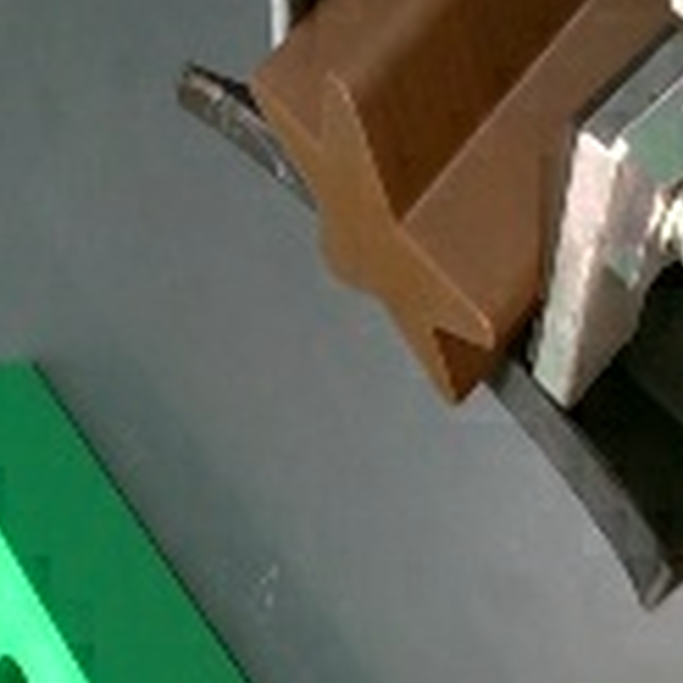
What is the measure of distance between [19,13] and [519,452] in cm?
23.8

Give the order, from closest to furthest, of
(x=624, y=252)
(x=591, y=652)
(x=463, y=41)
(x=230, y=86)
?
(x=624, y=252), (x=463, y=41), (x=230, y=86), (x=591, y=652)

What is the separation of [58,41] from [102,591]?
15.5cm

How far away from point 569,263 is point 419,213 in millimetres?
26

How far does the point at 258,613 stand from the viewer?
26.8cm

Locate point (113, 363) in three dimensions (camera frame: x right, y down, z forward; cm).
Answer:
(-7.9, 0.6, 30.9)

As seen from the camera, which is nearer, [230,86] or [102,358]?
[230,86]

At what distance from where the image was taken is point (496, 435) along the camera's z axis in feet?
0.724

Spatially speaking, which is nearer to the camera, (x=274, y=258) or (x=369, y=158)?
(x=369, y=158)

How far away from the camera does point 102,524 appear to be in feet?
0.946

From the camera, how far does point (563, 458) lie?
146mm

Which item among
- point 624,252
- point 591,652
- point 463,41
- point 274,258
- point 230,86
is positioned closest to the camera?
point 624,252

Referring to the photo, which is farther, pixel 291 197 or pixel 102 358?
pixel 102 358

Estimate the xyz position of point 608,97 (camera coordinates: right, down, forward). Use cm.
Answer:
(3.3, -2.3, 10.7)

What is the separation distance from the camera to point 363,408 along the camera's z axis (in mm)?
246

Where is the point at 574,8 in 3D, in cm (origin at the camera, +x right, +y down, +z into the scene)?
(3.9, -4.1, 14.3)

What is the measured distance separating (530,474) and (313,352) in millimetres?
72

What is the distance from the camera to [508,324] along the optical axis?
12.5 cm

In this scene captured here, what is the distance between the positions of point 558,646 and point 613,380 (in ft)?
0.192

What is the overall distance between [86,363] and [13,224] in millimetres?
58

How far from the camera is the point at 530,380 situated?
5.96 inches

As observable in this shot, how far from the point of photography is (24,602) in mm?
255

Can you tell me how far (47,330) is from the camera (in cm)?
33.0
